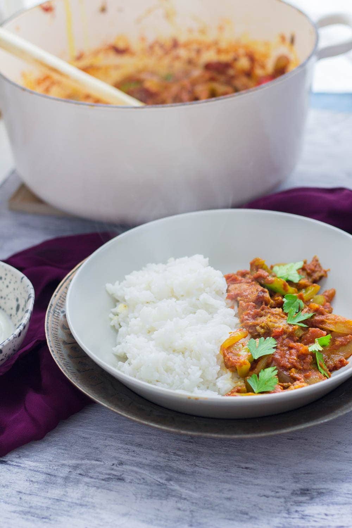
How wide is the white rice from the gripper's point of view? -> 8.9 centimetres
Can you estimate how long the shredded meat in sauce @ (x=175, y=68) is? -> 27.3 centimetres
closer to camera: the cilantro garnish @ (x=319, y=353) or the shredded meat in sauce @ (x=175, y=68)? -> the cilantro garnish
